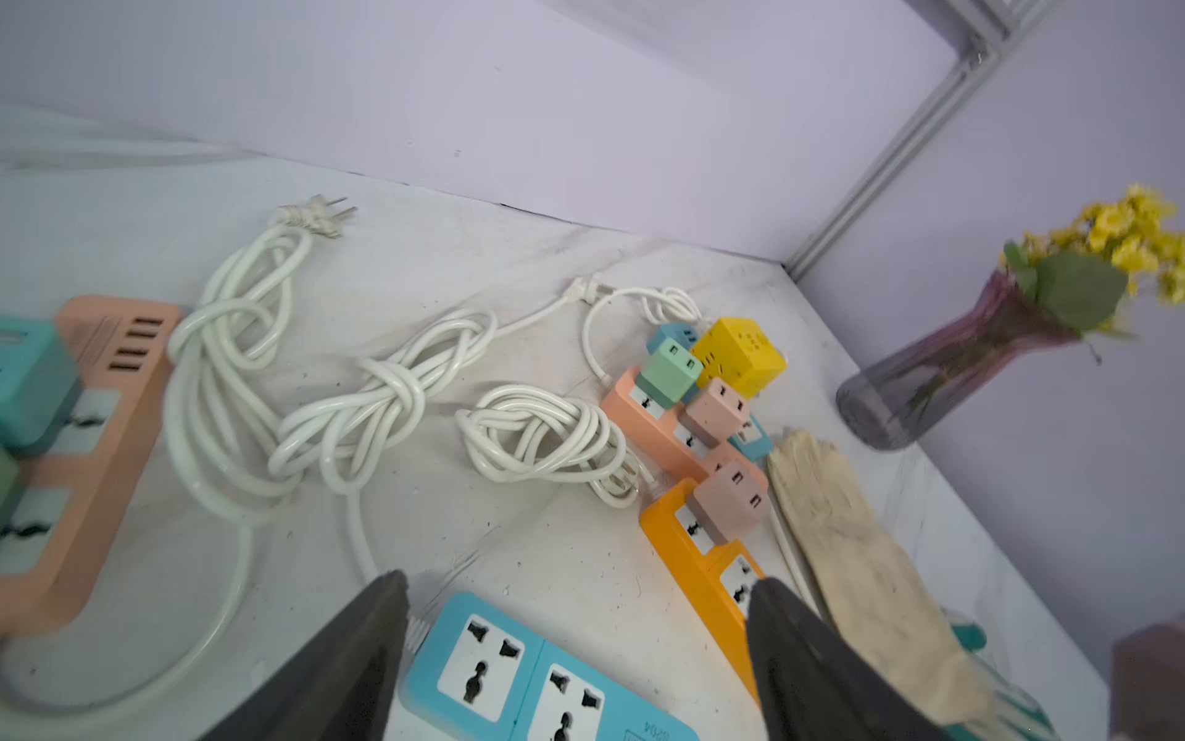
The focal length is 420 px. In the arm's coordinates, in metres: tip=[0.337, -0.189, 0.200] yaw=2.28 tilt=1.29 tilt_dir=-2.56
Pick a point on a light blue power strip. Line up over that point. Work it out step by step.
Light blue power strip: at (491, 683)
Going straight down, the gripper lands at: (454, 710)
Error right in the image ≈ 0.016 m
Error up in the image ≈ 0.010 m
Image right, in the arm's axes = (cos(yaw), sin(yaw)) = (cos(2.28), sin(2.28)) = (-0.651, 0.759)
Image up, in the arm's axes = (-sin(yaw), cos(yaw)) = (-0.759, -0.651)
Move = error right × image right + error up × image up = 0.016 × (-0.651, 0.759) + 0.010 × (-0.759, -0.651) = (-0.018, 0.006) m
New position = tip + move = (0.337, -0.189) + (-0.018, 0.006) = (0.319, -0.183) m
Length of the move = √((-0.018)² + 0.006²) = 0.019 m
Lined up before the move (within 0.02 m)? 0.019 < 0.02, so yes
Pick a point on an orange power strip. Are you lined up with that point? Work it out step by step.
Orange power strip: at (718, 572)
Going straight down, the gripper lands at: (454, 710)
Error right in the image ≈ 0.170 m
Error up in the image ≈ 0.082 m
Image right, in the arm's axes = (cos(yaw), sin(yaw)) = (cos(2.28), sin(2.28)) = (-0.651, 0.759)
Image up, in the arm's axes = (-sin(yaw), cos(yaw)) = (-0.759, -0.651)
Move = error right × image right + error up × image up = 0.170 × (-0.651, 0.759) + 0.082 × (-0.759, -0.651) = (-0.173, 0.076) m
New position = tip + move = (0.337, -0.189) + (-0.173, 0.076) = (0.164, -0.113) m
Length of the move = √((-0.173)² + 0.076²) = 0.189 m
Lined up (within 0.02 m)? 0.189 ≥ 0.02, so no
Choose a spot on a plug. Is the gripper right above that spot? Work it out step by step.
Plug: at (713, 415)
Going straight down, the gripper lands at: (454, 710)
Error right in the image ≈ 0.168 m
Error up in the image ≈ 0.190 m
Image right, in the arm's axes = (cos(yaw), sin(yaw)) = (cos(2.28), sin(2.28)) = (-0.651, 0.759)
Image up, in the arm's axes = (-sin(yaw), cos(yaw)) = (-0.759, -0.651)
Move = error right × image right + error up × image up = 0.168 × (-0.651, 0.759) + 0.190 × (-0.759, -0.651) = (-0.254, 0.004) m
New position = tip + move = (0.337, -0.189) + (-0.254, 0.004) = (0.083, -0.185) m
Length of the move = √((-0.254)² + 0.004²) = 0.254 m
Lined up (within 0.02 m)? 0.254 ≥ 0.02, so no
